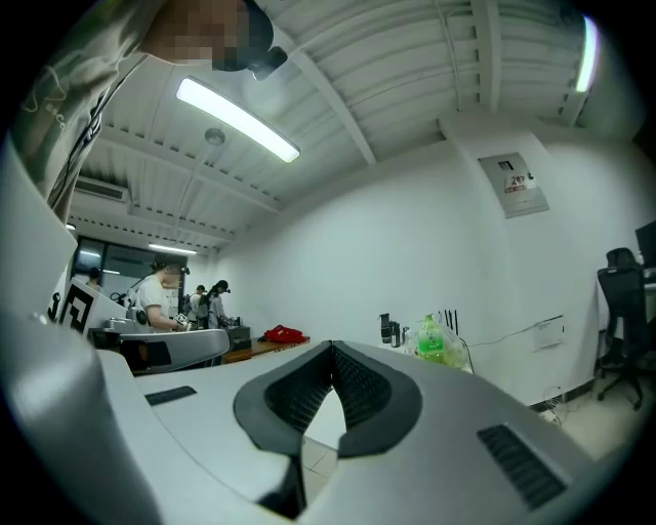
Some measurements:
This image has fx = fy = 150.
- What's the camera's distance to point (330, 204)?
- 1.98 m
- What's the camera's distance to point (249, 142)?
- 1.41 m
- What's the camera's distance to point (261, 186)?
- 2.15 m
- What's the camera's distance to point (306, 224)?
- 2.15 m
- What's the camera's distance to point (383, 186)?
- 1.61 m
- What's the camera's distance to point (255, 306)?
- 2.51 m
